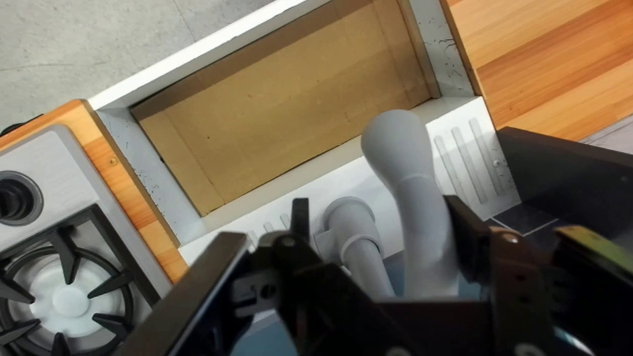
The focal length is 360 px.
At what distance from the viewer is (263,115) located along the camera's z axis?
420 millimetres

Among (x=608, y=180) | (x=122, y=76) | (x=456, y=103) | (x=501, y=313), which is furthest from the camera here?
(x=122, y=76)

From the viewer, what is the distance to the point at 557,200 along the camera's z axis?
310mm

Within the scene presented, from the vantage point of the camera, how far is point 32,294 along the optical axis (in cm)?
32.0

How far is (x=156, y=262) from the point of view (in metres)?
0.341

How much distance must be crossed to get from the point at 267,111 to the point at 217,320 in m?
0.339

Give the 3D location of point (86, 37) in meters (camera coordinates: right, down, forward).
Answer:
(-0.521, -0.321, 0.825)

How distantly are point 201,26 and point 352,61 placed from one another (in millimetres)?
561

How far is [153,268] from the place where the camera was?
33.6cm

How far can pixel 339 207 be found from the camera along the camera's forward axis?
34.5 cm

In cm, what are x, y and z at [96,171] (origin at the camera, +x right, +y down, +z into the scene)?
(-19.4, -0.6, 32.1)

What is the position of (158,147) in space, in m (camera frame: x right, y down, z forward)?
(-0.178, -0.036, 0.411)

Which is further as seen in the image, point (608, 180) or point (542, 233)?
point (542, 233)

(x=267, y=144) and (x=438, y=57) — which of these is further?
(x=267, y=144)

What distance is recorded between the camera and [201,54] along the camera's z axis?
0.326m

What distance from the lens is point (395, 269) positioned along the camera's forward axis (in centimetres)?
34.1

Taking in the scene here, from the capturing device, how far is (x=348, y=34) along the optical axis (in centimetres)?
40.7

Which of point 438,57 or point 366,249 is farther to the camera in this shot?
point 438,57

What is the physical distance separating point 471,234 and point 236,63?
0.335 metres

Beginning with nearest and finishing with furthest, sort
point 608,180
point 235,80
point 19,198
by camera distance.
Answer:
point 608,180, point 19,198, point 235,80

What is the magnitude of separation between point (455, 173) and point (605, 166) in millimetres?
134

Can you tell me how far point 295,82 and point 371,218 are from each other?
182 mm

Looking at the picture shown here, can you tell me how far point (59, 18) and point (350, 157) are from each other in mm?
827
